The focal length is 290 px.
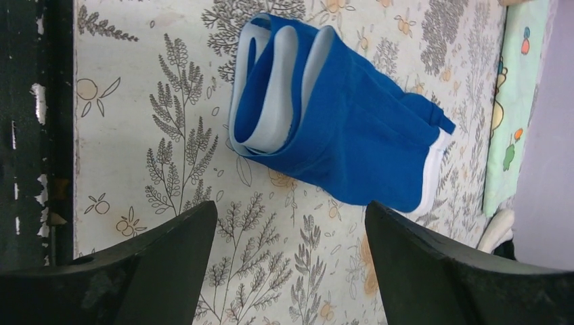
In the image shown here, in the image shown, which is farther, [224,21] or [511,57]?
[511,57]

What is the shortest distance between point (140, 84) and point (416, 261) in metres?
0.13

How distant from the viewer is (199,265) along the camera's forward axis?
0.12 metres

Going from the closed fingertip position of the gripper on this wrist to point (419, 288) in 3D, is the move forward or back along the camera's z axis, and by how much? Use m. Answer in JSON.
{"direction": "back", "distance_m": 0.066}

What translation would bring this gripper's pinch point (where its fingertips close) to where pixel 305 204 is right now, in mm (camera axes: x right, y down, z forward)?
(12, 10, 64)

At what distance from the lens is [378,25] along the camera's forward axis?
0.23 meters

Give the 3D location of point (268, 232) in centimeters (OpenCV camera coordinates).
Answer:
(-1.4, 4.4, 19.6)

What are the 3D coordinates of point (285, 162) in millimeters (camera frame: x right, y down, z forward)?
(-2, -2, 153)

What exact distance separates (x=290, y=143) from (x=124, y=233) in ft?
0.30

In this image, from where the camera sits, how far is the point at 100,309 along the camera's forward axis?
6.0 cm

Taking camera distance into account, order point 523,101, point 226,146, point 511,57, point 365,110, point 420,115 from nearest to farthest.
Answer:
point 226,146 < point 365,110 < point 420,115 < point 511,57 < point 523,101

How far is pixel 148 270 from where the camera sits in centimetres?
7.9

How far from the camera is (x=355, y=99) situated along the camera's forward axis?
0.18 m

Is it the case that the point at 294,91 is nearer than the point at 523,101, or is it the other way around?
the point at 294,91

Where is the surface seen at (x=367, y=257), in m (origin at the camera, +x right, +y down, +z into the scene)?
(0.074, 0.087, 0.278)

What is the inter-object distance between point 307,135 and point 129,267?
0.10m

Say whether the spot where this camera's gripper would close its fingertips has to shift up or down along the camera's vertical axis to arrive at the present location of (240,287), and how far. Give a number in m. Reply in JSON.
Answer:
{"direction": "down", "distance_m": 0.061}

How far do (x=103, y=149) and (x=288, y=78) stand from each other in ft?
0.29

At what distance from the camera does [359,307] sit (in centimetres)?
28.6

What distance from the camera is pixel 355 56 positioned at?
0.20m

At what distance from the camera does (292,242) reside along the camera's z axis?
0.21m

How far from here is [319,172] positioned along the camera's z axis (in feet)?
0.60

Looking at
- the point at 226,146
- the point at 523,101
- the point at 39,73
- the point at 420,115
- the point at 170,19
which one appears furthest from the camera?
the point at 523,101

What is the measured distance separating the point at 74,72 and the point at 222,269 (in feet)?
0.41

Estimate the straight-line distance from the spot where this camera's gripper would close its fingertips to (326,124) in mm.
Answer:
45

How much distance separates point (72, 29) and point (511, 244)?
673 mm

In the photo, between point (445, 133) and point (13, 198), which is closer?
point (13, 198)
